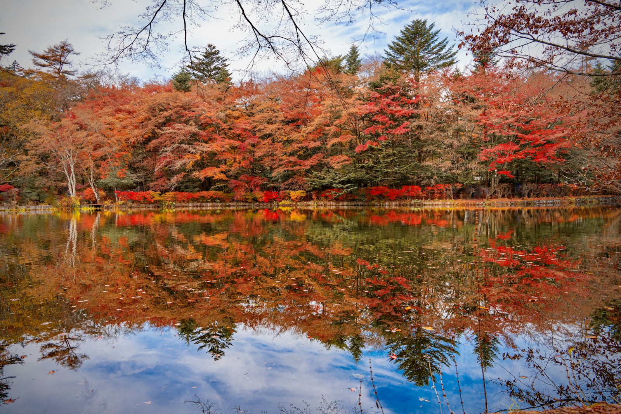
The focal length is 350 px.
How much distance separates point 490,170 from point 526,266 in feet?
60.1

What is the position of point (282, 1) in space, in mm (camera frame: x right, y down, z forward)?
(-307, -2274, 3816)

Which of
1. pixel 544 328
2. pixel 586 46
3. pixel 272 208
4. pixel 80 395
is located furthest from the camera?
pixel 272 208

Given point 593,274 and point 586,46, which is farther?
point 593,274

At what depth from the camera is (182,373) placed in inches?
113

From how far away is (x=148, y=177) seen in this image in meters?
28.1

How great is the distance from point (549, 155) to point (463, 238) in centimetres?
1653

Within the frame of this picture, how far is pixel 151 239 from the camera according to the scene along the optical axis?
393 inches

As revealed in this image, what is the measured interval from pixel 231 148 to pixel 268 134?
9.62ft

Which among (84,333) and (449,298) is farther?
(449,298)

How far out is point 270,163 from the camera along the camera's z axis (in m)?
25.2

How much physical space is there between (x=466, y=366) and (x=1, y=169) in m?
32.6

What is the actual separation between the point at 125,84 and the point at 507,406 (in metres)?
38.9

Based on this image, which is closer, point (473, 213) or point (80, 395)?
point (80, 395)

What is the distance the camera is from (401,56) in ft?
93.5

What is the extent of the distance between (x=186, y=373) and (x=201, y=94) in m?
3.96

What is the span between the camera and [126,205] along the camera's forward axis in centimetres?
2556

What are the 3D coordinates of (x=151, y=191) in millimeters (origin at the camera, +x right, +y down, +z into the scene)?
(-12037, -1202, 26078)

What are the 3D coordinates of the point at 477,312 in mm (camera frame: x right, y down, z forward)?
(1923, 1218, 3982)

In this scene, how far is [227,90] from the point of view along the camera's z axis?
26188 mm

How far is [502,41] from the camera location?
462 cm

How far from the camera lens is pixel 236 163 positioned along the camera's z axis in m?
25.3

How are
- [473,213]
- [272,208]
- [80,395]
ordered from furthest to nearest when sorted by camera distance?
1. [272,208]
2. [473,213]
3. [80,395]
